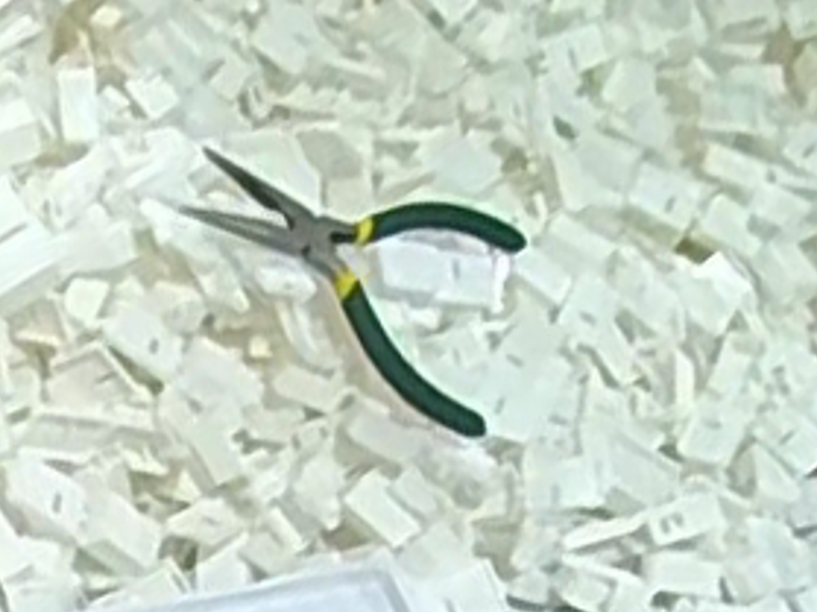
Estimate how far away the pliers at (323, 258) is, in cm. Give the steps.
Edges: (207, 160), (520, 232)
Real span across the view ~ 11.0 cm
Apparent span = sqrt((520 - 207)**2 + (232 - 160)**2) = 321 px
Focal length ~ 1680 px
Distance = focal length * real span / apparent span = 1680 * 11.0 / 321 = 57.6 cm
